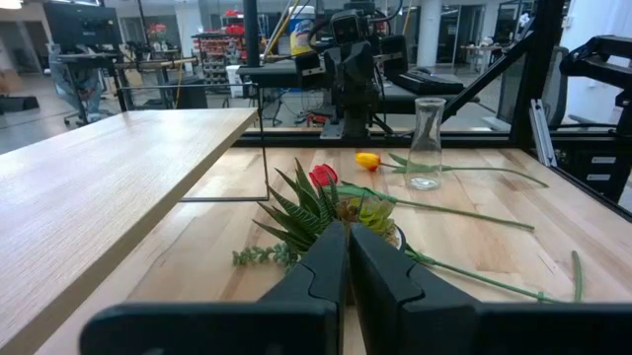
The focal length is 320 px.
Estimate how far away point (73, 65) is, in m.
3.050
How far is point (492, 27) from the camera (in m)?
3.607
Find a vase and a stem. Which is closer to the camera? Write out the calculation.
Vase: pixel (425, 154), depth ≈ 52.5 cm
Stem: pixel (518, 225), depth ≈ 44.8 cm
Depths: 44.8 < 52.5
Closer to the camera: stem
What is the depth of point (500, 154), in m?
0.707
